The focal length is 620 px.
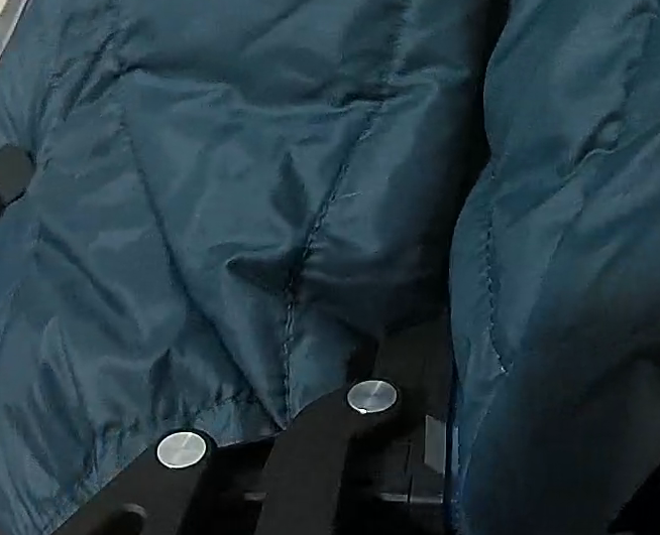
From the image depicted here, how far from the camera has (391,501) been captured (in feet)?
0.248

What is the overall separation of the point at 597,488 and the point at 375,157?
2.87 inches

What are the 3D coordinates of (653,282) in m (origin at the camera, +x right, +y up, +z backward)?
(0.039, -0.003, -0.069)

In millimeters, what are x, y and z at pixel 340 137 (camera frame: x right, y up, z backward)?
(2, 26, -121)

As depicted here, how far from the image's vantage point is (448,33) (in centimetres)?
11.5

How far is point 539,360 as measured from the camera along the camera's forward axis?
0.228 ft

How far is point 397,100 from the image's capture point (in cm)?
11.7

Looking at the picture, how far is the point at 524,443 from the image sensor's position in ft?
0.221

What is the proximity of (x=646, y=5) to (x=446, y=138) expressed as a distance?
0.045 meters

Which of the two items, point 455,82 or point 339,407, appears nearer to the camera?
point 339,407

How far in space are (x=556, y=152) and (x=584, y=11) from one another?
0.082 ft

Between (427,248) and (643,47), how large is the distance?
5.3 cm

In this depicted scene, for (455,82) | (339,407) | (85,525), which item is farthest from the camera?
(455,82)

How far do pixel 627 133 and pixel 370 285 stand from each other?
55 mm

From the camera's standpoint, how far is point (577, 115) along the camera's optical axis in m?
0.083

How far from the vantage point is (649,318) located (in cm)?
6.8

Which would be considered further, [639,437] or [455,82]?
[455,82]

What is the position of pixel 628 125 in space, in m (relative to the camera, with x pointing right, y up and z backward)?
(0.042, 0.019, -0.078)

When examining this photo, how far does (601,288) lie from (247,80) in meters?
0.095

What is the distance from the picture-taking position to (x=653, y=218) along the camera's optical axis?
0.071m

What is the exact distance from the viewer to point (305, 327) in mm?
122

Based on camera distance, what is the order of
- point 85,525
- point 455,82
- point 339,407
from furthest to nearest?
1. point 455,82
2. point 339,407
3. point 85,525

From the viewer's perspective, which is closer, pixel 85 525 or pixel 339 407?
pixel 85 525
